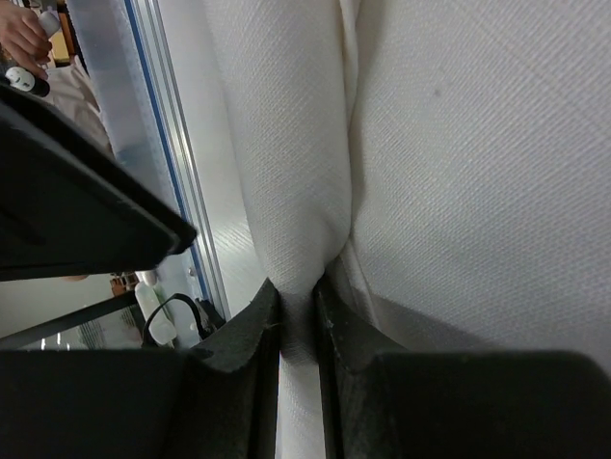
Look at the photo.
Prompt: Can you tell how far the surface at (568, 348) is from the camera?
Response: Approx. 6.9 centimeters

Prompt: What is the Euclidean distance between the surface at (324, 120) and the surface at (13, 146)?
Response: Approx. 8.4 centimeters

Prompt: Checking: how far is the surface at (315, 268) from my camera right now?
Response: Approx. 12.2 centimeters

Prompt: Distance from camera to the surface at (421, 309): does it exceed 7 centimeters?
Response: Yes

